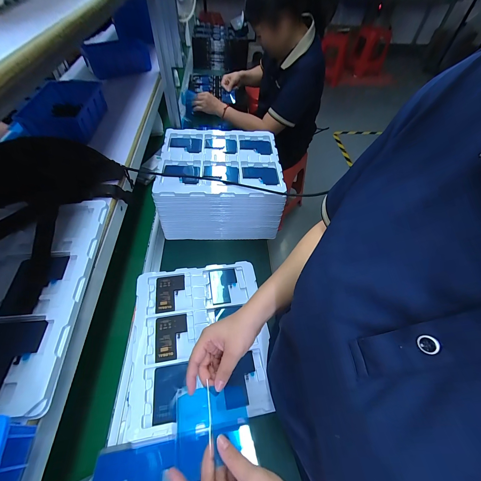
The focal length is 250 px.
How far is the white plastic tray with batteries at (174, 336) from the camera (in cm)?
52.6
